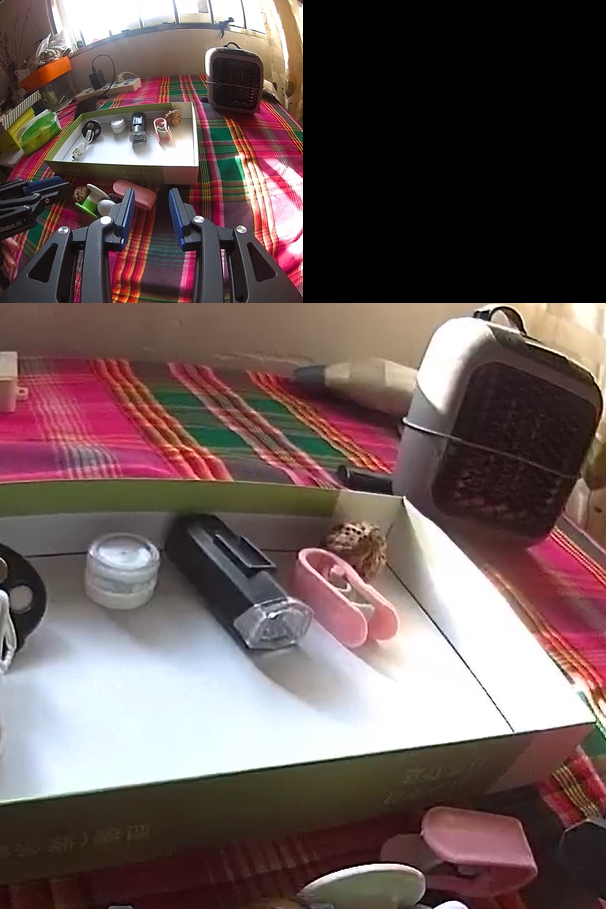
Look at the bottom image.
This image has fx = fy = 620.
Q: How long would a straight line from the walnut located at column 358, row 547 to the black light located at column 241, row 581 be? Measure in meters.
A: about 0.062m
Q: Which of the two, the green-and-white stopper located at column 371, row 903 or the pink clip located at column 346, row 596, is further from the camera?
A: the pink clip
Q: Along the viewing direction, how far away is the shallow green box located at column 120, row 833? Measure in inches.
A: about 5.2in
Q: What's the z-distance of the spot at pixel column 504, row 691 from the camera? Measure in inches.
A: about 9.7in
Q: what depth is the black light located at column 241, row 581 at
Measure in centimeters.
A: about 22.7cm
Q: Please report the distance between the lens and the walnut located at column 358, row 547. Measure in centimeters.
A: about 26.6cm
